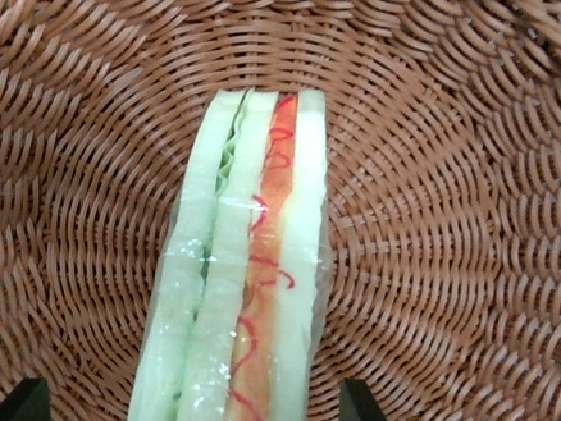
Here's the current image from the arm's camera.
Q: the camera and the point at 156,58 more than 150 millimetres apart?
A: Yep.
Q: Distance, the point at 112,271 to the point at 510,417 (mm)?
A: 191
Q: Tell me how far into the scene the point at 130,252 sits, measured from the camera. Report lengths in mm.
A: 232
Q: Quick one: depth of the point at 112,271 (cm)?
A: 23.5
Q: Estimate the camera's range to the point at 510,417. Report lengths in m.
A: 0.220
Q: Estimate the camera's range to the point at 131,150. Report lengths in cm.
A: 22.8
